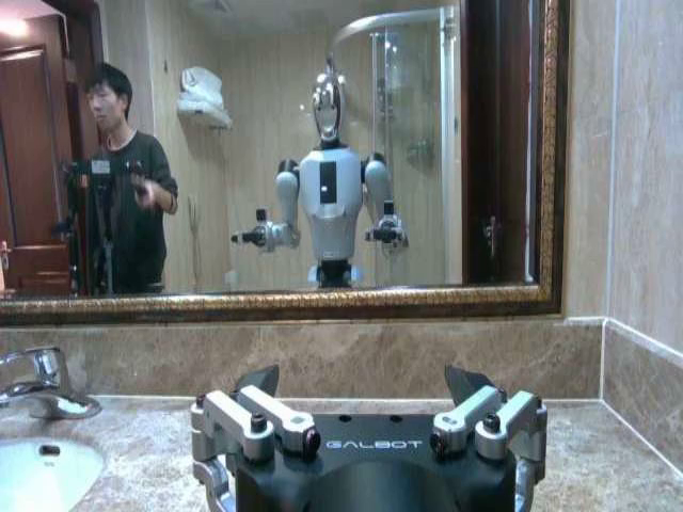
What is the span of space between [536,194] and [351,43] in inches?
87.93

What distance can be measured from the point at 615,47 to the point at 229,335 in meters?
0.858

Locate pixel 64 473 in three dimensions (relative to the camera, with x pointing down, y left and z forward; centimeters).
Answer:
(27.0, 48.3, 59.0)

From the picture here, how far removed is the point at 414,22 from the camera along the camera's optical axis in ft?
7.956

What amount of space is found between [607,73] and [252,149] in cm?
290.0

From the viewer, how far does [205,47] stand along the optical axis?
9.203 feet

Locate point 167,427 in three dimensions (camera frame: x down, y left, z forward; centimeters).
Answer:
(24.2, 35.2, 67.8)

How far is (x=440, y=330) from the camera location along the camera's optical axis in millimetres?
705

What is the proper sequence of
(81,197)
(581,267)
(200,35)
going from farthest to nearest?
(200,35) > (81,197) > (581,267)

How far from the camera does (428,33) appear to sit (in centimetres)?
239.9

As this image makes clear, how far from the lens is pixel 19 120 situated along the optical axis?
213.0cm

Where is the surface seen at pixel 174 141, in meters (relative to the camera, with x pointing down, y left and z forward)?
(-0.650, 1.214, 2.438)

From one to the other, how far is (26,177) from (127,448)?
2.317 meters

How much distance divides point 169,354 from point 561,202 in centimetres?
85.4

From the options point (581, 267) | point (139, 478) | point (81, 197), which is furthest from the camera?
point (81, 197)

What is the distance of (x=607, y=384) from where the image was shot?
0.664m

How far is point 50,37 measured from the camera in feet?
6.825

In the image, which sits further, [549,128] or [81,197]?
[81,197]

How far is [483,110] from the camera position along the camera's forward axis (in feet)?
5.484

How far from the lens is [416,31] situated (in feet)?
7.986

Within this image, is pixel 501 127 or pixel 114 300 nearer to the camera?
pixel 114 300

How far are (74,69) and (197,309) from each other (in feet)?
7.036

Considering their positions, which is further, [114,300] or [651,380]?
[114,300]
